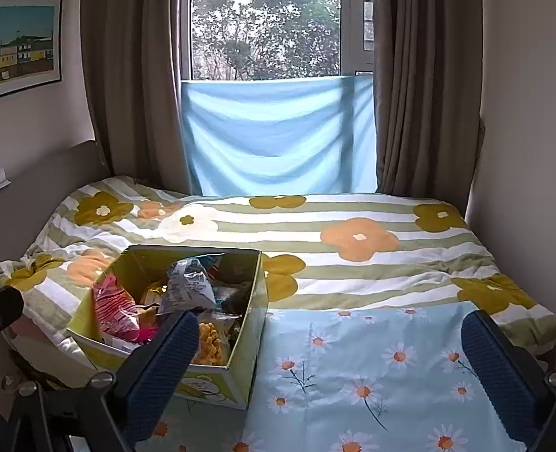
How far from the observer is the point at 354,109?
5.047 feet

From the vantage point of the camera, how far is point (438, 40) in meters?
1.108

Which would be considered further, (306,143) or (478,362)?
(306,143)

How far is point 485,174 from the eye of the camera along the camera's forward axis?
1209 mm

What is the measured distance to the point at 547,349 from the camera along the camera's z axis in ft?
1.719

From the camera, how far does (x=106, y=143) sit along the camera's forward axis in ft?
5.207

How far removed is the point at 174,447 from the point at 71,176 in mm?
1519

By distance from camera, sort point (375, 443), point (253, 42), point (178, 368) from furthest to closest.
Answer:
point (253, 42) > point (375, 443) > point (178, 368)

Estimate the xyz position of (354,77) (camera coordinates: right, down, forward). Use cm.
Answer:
(37.8, -78.0, 146.3)

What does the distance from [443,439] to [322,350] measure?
0.825 feet

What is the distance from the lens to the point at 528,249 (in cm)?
85.8

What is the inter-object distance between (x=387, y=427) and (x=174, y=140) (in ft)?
5.361

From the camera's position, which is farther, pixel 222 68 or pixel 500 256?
pixel 222 68

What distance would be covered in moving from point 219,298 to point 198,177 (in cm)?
140.8

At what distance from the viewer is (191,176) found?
1.813 metres

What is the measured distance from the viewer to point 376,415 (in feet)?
1.213

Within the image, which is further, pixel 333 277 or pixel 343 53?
pixel 343 53

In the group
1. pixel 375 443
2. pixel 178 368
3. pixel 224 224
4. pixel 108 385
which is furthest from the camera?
pixel 224 224

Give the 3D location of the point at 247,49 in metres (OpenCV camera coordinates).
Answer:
(-0.199, -0.963, 1.520)

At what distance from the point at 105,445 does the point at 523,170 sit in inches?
50.44

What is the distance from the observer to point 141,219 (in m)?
1.358

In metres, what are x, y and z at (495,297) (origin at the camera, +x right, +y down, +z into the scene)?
(0.584, 0.200, 0.682)

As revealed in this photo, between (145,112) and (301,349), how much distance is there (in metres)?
1.600
